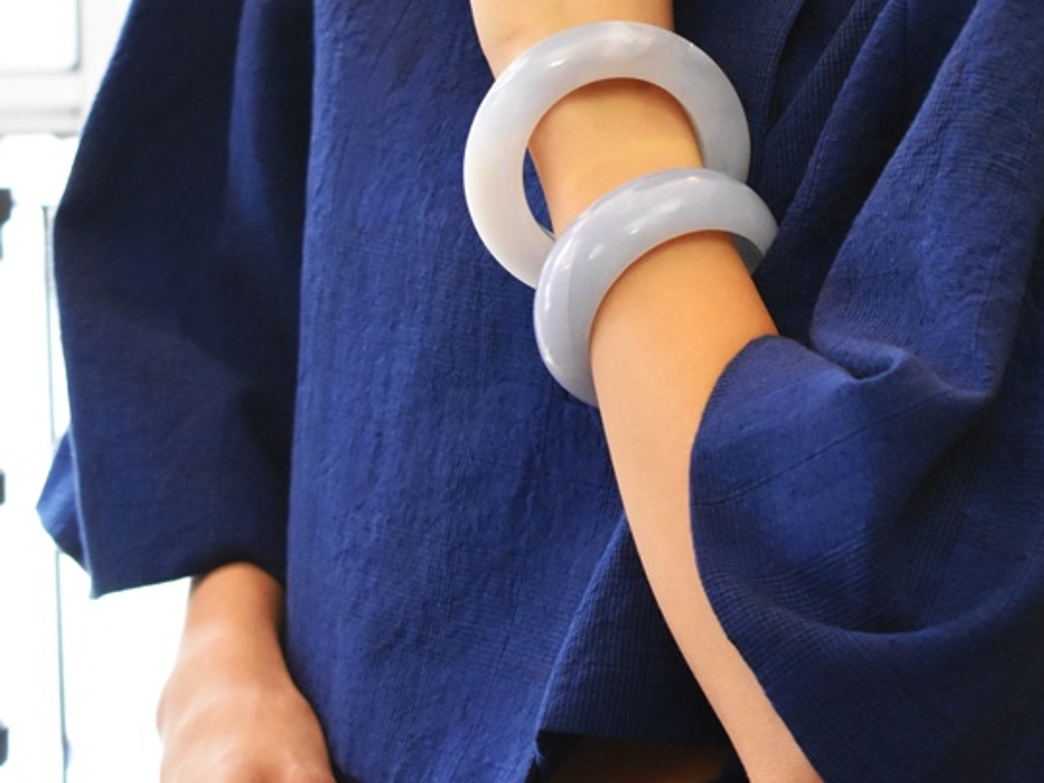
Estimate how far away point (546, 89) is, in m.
1.43
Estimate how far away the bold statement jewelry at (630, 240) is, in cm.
142.0
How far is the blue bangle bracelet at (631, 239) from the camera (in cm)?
142.0
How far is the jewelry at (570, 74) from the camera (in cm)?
144.0
